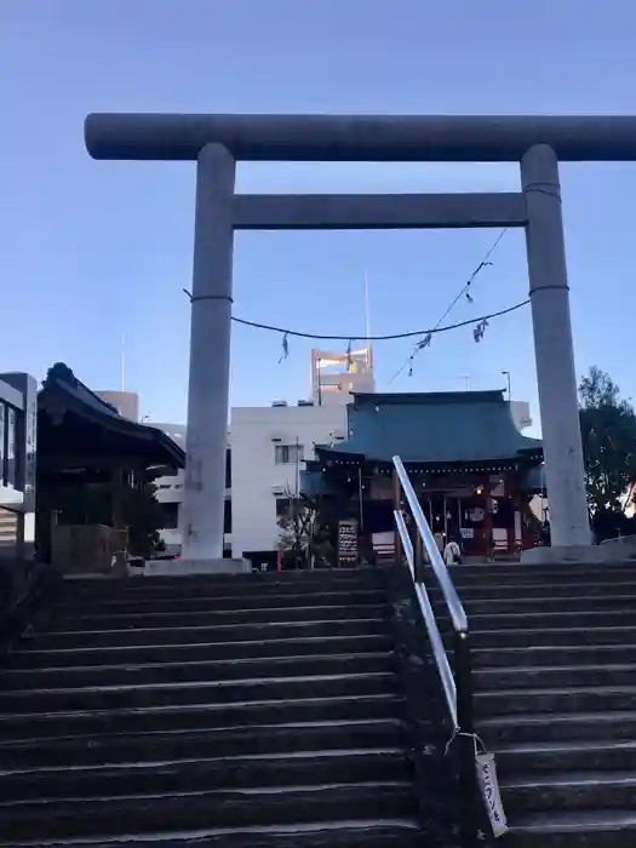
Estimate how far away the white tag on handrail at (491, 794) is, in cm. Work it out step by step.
Endpoints: (482, 751), (499, 837)
Real size ≈ 37.1 cm
Size in the image = √((499 - 482)² + (837 - 751)²) = 88 px
Focal length ≈ 940 px
Depth = focal length × real size / size in the image = 940 × 37.1 / 88 = 396.3 cm
